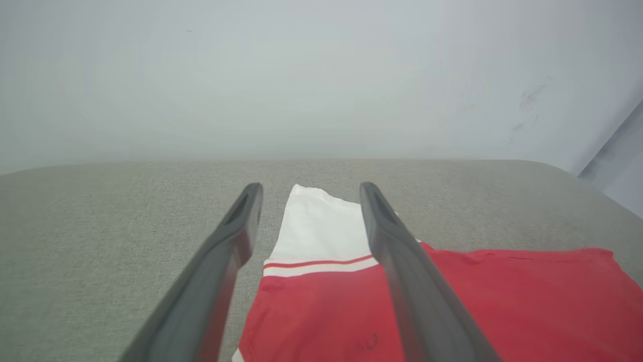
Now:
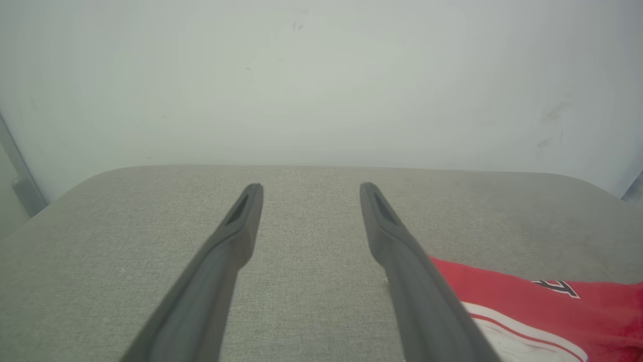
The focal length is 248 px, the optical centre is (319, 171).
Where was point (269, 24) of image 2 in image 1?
out of view
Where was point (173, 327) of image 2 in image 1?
on the gripper
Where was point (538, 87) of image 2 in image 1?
[522, 69]
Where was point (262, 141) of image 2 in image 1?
[214, 127]
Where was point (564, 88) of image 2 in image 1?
[545, 71]
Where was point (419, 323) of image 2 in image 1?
on the gripper
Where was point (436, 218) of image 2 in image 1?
[435, 233]
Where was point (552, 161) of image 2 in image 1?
[524, 146]
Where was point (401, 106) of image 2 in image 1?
[380, 86]
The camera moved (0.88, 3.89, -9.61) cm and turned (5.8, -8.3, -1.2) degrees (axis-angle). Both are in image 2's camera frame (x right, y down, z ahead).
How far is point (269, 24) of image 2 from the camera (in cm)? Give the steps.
In image 1: out of view, so can't triangulate
Depth by eye ≈ 52.5 cm
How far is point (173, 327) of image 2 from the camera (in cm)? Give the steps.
In image 1: it moves with the camera, so can't triangulate
Depth by eye ≈ 5.2 cm
